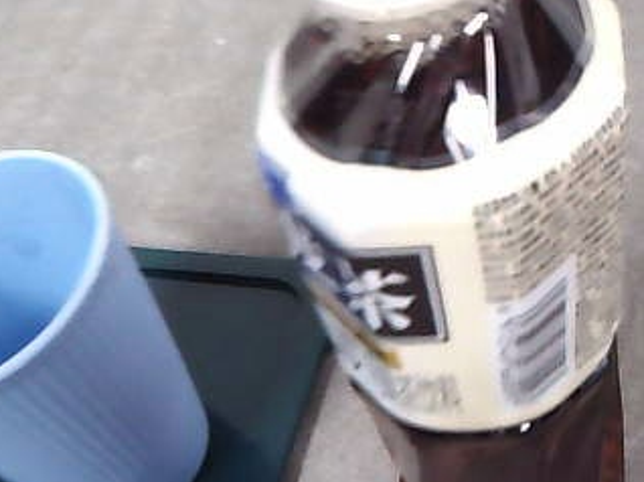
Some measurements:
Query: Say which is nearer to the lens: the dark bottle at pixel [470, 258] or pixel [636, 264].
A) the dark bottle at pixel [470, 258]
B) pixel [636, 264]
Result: A)
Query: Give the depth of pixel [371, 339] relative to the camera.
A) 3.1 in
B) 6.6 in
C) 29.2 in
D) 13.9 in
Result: B)
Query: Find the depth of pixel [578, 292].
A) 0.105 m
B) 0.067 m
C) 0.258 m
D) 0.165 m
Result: D)
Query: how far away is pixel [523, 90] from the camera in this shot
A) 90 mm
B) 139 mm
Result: B)
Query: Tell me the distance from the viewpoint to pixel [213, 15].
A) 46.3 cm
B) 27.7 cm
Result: A)
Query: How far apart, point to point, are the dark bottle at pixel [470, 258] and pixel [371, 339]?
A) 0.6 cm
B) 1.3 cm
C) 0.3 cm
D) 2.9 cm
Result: D)
